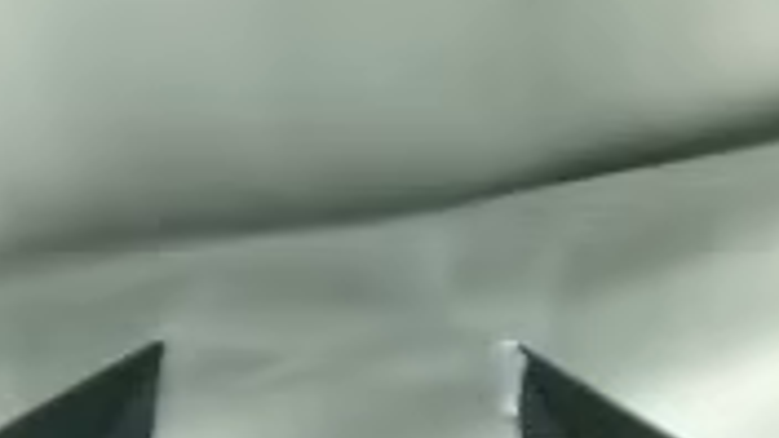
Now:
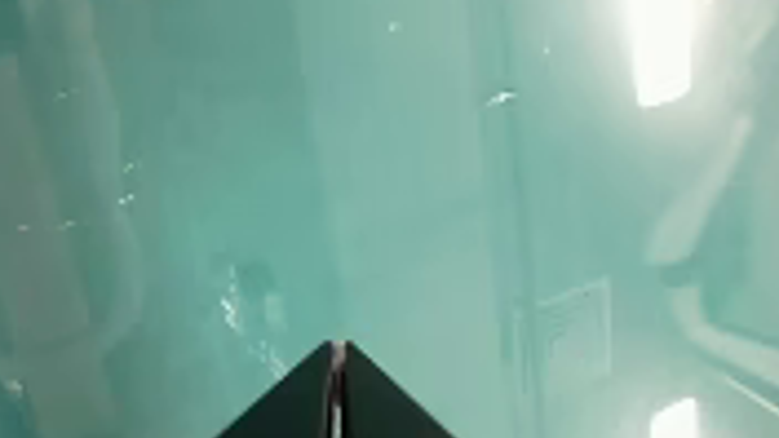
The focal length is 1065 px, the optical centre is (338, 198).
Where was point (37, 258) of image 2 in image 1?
out of view
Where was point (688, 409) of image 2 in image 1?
out of view
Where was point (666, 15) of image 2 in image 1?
out of view
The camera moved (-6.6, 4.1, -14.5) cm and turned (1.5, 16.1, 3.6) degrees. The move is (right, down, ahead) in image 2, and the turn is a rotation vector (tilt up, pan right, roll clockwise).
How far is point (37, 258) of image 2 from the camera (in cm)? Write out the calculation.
Match in image 1: out of view, so can't triangulate
Depth ~ 33.5 cm
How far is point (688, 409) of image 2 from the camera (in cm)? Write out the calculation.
Match in image 1: out of view, so can't triangulate
Depth ~ 48.5 cm
